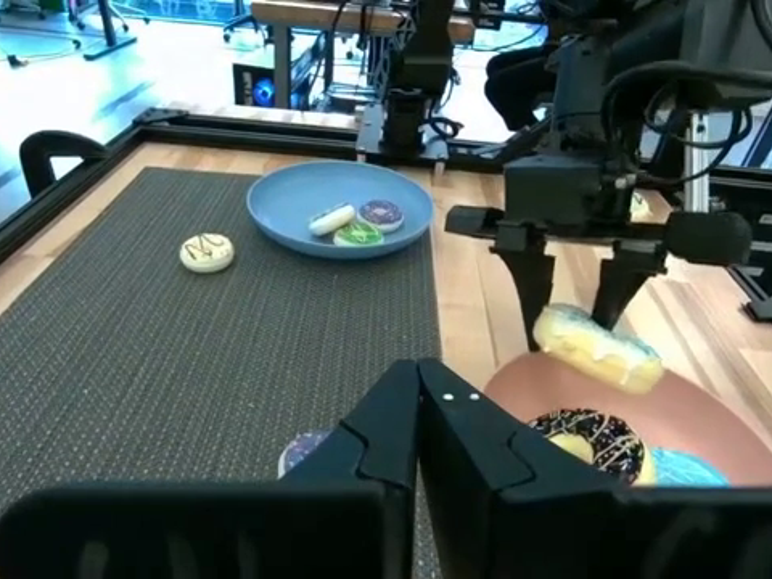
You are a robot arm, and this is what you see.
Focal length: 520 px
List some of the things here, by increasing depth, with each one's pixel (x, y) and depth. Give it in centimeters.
chocolate sprinkled donut: [618, 451], 28.0 cm
blue frosted donut: [676, 468], 30.4 cm
white frosted donut: [205, 253], 48.7 cm
green frosted donut: [359, 234], 52.3 cm
white frosted donut: [340, 216], 53.4 cm
purple frosted donut: [386, 216], 57.1 cm
blue plate: [282, 203], 59.6 cm

